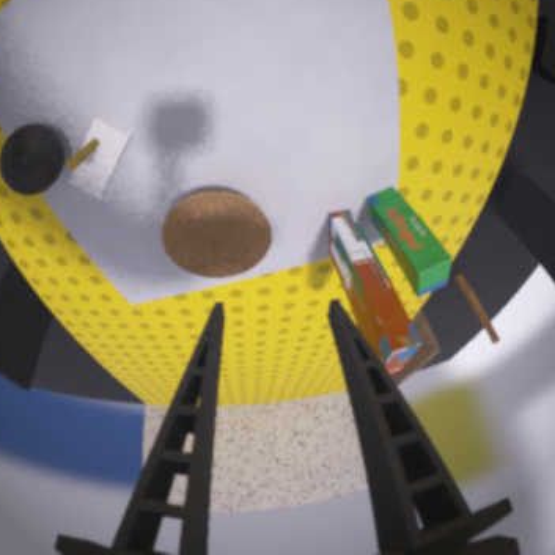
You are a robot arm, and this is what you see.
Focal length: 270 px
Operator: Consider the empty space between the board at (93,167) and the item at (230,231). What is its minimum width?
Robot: 57mm.
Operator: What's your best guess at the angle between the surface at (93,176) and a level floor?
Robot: 0°.
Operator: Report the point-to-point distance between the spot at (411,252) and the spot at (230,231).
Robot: 158mm.
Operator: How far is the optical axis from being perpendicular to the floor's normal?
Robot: 40°.
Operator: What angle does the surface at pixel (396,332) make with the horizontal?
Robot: 90°.
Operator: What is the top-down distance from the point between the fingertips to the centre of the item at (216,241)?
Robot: 54mm.
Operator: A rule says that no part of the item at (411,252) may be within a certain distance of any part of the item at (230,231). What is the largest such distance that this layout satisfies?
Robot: 96mm.
